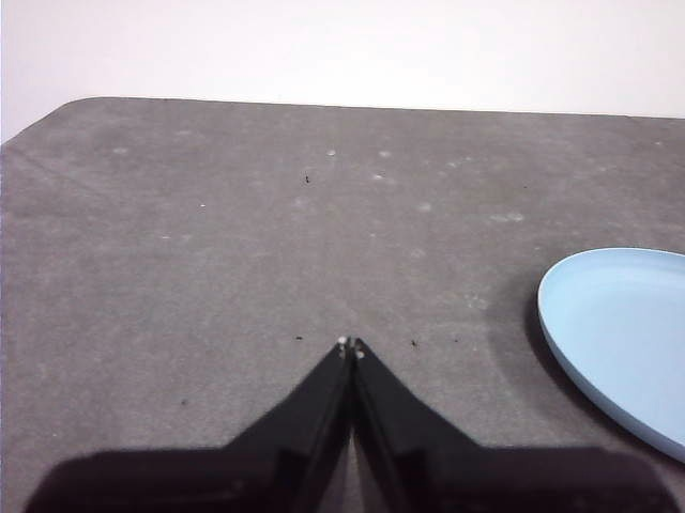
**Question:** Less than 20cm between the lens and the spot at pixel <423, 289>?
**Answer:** No

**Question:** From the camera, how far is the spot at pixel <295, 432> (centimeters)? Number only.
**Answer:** 8

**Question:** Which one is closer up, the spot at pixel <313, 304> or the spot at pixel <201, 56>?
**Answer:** spot at pixel <313, 304>

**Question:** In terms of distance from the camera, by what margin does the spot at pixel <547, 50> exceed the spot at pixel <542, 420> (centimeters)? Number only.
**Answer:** 44

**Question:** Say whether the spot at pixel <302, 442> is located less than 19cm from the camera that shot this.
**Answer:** Yes

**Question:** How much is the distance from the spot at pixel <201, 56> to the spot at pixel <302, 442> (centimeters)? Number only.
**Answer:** 71

